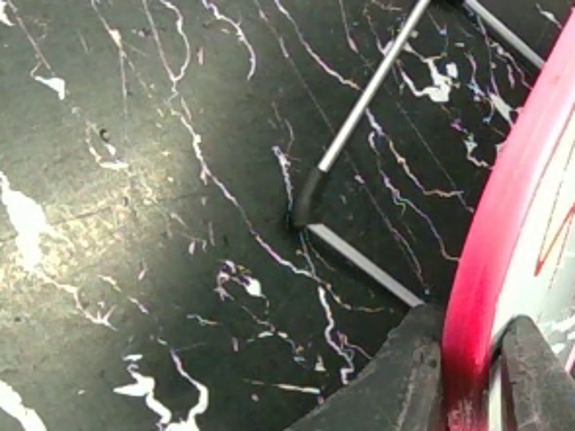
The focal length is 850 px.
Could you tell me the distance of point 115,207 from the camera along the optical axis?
0.335 metres

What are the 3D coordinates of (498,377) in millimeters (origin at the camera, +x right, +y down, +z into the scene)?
(31, 24, 123)

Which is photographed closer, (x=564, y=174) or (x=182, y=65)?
(x=564, y=174)

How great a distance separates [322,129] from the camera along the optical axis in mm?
374

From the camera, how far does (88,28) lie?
0.347m

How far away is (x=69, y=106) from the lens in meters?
0.337

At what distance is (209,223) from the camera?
1.137 feet

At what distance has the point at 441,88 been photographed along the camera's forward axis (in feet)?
1.323

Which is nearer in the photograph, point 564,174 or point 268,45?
point 564,174

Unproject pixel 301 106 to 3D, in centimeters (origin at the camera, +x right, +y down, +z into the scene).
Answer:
(0.7, -4.7, 37.2)

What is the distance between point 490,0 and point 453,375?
34.5 cm

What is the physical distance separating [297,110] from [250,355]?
0.106m

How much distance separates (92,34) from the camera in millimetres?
346

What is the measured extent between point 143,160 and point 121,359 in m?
0.075

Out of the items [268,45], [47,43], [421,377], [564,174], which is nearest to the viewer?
[421,377]

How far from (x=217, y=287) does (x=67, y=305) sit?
5.4 cm

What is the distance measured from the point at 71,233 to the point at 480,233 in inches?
9.42

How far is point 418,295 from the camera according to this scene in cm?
37.3

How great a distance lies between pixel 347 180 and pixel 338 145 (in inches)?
0.63

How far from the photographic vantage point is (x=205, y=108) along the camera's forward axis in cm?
35.6

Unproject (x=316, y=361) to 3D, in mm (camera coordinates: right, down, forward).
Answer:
(13, 60, 350)

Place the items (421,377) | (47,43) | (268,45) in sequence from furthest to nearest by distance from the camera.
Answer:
(268,45) > (47,43) > (421,377)
